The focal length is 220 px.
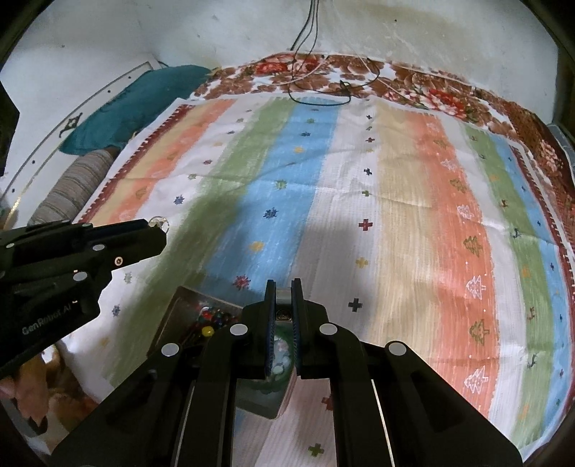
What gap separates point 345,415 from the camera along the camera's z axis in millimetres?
41

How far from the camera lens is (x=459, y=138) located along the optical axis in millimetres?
411

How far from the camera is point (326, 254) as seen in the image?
28.3cm

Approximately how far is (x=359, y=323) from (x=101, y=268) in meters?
0.240

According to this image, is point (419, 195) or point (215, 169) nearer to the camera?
point (419, 195)

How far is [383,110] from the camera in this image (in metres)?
0.484

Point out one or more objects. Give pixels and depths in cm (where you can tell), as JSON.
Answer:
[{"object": "bead tray", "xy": [180, 309], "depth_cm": 21.2}, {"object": "striped bolster", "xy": [72, 190]}, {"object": "teal pillow", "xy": [137, 101], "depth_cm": 57.7}, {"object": "earring", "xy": [159, 223]}]

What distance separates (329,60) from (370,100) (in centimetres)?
34.2

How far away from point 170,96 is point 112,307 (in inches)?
31.49

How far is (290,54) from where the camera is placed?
0.703 m

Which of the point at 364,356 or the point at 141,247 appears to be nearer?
the point at 364,356

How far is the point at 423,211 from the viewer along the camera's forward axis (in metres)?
0.298

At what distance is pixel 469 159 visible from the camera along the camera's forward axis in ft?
1.199

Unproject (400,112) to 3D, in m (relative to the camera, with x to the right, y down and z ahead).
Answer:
(0.316, -0.338, 0.486)

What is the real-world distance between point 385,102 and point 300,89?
0.912ft

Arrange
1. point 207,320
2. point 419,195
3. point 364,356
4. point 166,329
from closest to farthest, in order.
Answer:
point 364,356
point 166,329
point 207,320
point 419,195

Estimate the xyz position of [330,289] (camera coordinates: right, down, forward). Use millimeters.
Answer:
(52, 65, 256)

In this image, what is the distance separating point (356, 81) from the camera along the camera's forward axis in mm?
596
